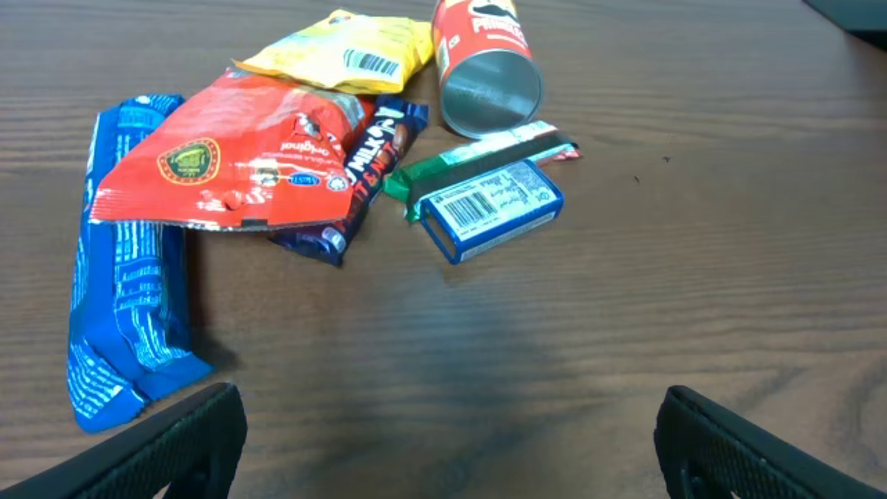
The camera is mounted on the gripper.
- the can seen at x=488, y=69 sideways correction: 2.6 cm to the right
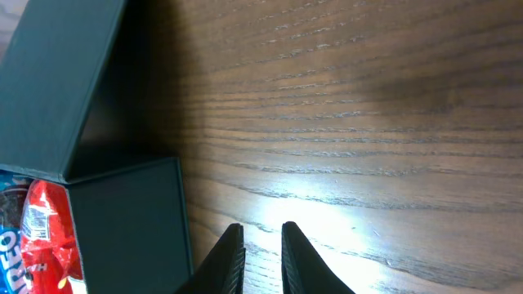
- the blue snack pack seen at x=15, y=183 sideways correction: 21.7 cm to the left
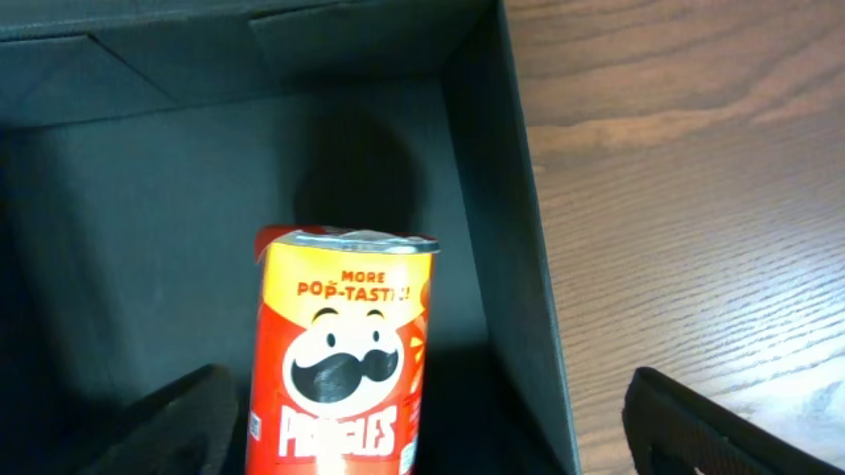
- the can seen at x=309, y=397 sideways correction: 3.2 cm to the left
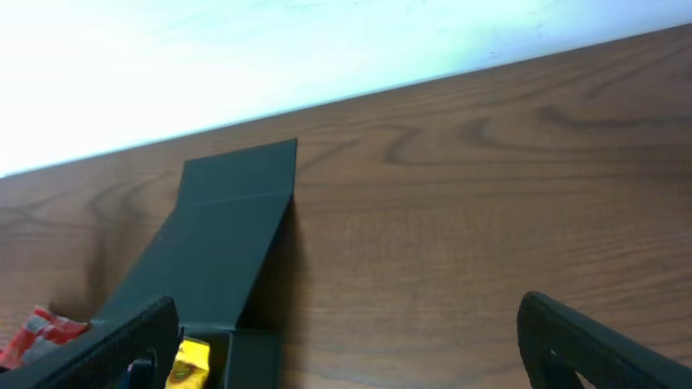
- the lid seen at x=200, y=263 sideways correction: 16.5 cm to the left
